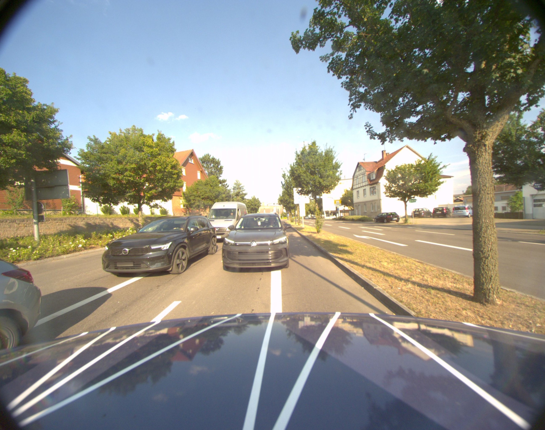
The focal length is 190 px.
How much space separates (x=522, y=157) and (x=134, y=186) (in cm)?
2506

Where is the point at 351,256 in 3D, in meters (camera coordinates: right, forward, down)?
(2.72, 6.70, 1.39)

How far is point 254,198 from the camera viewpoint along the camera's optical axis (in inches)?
2014

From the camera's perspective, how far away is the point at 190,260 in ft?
19.3

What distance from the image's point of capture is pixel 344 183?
239ft

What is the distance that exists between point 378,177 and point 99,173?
36.9m

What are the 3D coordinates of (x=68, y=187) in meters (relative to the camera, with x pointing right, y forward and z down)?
(-9.96, 9.28, -1.43)

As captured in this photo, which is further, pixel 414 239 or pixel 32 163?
pixel 414 239

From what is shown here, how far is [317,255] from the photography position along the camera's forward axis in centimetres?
766

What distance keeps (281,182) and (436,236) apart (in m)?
16.3

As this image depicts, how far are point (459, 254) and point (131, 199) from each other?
19388 millimetres

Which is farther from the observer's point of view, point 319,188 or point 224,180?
point 224,180

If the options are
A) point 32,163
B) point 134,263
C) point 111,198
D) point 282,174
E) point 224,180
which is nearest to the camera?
point 134,263

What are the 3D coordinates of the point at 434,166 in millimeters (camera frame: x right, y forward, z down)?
(16394, 19479, -5160)

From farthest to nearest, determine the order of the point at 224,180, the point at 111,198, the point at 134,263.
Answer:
the point at 224,180
the point at 111,198
the point at 134,263

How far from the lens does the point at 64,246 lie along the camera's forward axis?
9.81 m

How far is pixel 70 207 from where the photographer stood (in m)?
19.0

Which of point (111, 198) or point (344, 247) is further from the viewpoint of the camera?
point (111, 198)

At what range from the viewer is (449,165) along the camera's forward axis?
760 inches

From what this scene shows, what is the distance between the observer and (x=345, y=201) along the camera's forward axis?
50.7m

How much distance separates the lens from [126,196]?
13.9m

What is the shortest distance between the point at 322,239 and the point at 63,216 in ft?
80.5

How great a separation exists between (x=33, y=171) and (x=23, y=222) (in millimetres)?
10513
